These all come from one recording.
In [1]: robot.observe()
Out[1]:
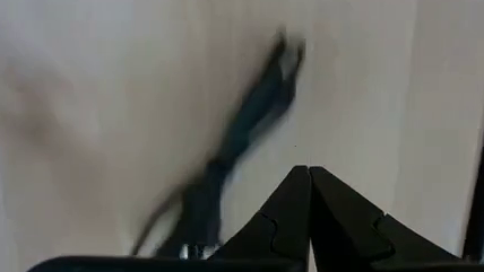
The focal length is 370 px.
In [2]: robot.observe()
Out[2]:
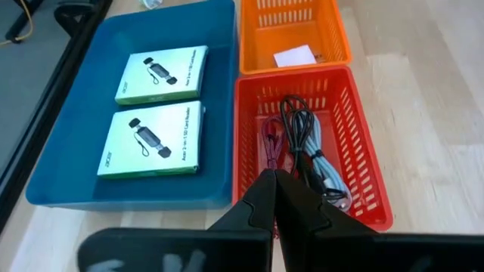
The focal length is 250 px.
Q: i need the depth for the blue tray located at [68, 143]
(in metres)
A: Its depth is about 0.25 m.
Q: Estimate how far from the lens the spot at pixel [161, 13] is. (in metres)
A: Estimated at 0.32 m.
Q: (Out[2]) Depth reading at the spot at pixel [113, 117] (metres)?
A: Approximately 0.30 m.
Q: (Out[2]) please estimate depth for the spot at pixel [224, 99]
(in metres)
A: 0.31 m from the camera.
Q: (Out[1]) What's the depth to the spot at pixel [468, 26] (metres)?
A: That's 0.16 m.
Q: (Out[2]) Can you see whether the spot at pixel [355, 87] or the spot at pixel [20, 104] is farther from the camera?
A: The spot at pixel [20, 104] lies farther out.
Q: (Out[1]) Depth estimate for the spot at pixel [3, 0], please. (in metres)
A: Its depth is about 0.14 m.
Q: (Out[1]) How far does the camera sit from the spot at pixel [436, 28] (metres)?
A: Maybe 0.16 m.
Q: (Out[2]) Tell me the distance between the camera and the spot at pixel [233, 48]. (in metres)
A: Approximately 0.27 m.
